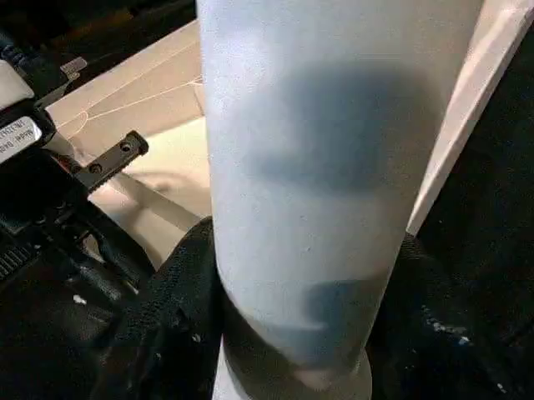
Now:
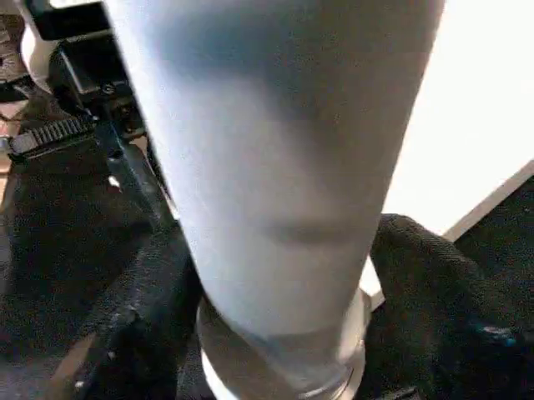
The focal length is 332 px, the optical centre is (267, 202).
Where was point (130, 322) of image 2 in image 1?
on the gripper
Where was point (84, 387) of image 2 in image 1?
on the gripper
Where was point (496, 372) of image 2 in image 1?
on the gripper
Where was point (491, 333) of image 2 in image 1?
on the gripper
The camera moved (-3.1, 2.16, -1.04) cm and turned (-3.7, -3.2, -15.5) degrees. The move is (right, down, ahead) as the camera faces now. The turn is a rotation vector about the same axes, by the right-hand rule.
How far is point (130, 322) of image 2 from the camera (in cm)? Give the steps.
Match in image 1: it moves with the camera, so can't triangulate
Depth by eye ≈ 6.2 cm
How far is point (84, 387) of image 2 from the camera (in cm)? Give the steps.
Match in image 1: it moves with the camera, so can't triangulate
Depth by eye ≈ 5.3 cm
